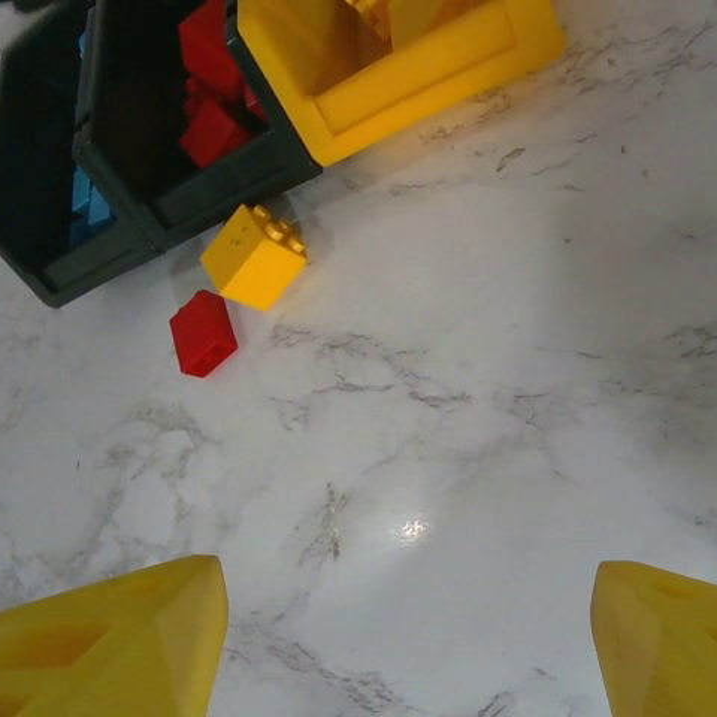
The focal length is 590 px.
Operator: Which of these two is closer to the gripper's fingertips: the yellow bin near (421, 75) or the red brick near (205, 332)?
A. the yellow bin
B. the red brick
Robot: A. the yellow bin
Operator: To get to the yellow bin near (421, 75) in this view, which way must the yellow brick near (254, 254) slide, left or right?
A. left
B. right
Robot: B. right
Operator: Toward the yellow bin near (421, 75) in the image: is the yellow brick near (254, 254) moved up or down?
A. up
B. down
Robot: A. up
